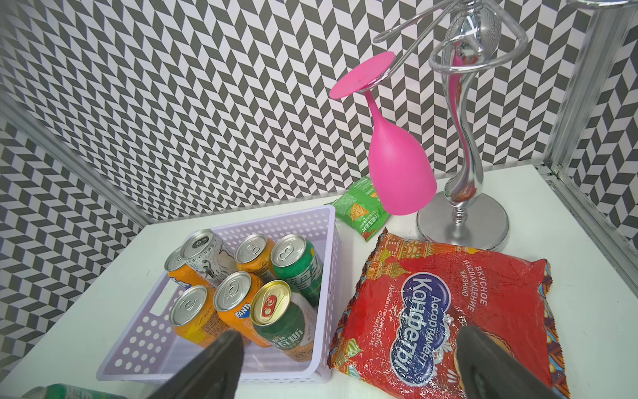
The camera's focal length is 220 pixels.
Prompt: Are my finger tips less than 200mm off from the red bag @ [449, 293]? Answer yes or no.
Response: No.

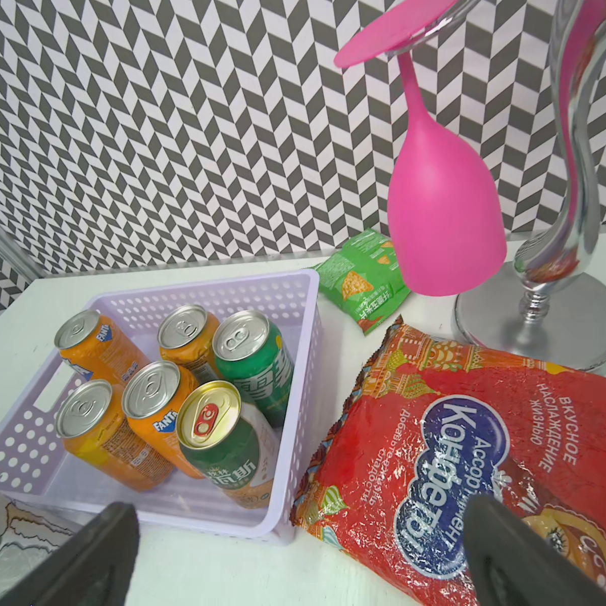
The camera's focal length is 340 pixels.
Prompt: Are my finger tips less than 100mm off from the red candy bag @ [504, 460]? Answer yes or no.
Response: No.

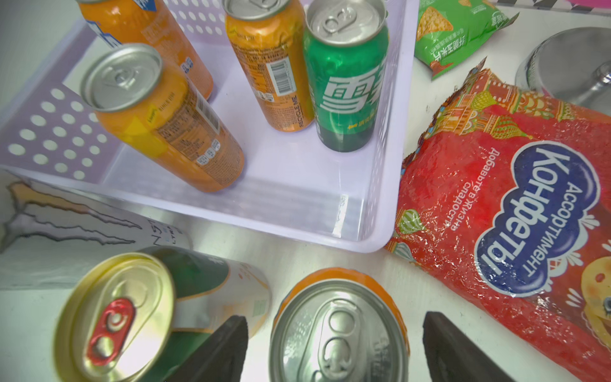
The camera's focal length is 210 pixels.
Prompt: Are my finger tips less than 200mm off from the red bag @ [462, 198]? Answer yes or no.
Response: Yes.

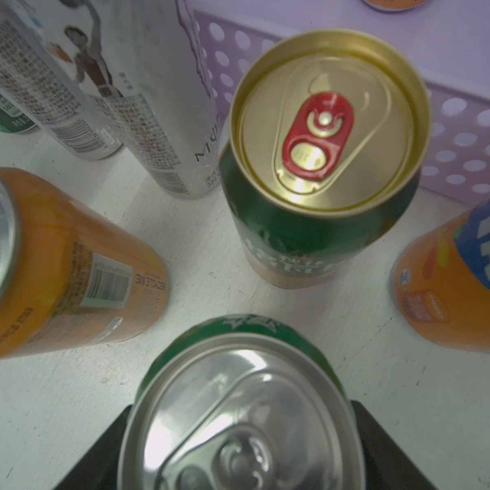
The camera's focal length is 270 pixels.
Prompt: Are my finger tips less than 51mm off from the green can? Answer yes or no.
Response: Yes.

